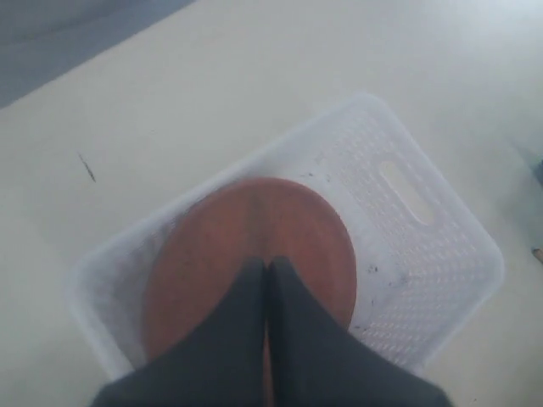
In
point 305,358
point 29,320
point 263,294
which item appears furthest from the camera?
point 29,320

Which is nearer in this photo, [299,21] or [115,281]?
[115,281]

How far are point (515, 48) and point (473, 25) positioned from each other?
5.4 cm

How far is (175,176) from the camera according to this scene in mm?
317

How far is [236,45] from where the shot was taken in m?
0.367

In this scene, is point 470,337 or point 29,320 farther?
point 470,337

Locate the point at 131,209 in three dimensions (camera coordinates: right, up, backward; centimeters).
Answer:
(-9.9, -1.7, -30.2)

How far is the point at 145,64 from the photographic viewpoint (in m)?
0.340

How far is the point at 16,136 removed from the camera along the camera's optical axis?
299 millimetres

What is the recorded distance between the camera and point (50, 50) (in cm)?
32.6

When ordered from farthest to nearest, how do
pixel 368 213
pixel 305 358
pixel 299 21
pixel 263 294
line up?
pixel 299 21
pixel 368 213
pixel 263 294
pixel 305 358

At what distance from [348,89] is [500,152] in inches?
6.33

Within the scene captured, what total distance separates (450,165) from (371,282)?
0.469 feet

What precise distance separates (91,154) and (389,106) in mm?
259

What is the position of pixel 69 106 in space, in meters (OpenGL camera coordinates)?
(-0.150, 0.059, -0.314)

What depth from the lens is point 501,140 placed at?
1.342ft

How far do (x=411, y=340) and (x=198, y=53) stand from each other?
10.65 inches

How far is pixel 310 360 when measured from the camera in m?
0.066

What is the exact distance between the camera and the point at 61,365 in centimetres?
26.7

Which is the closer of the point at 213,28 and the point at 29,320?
the point at 29,320

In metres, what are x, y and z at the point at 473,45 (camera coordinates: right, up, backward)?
(0.211, 0.145, -0.439)

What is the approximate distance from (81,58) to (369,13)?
0.886 ft

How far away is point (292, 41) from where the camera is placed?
38.3 centimetres
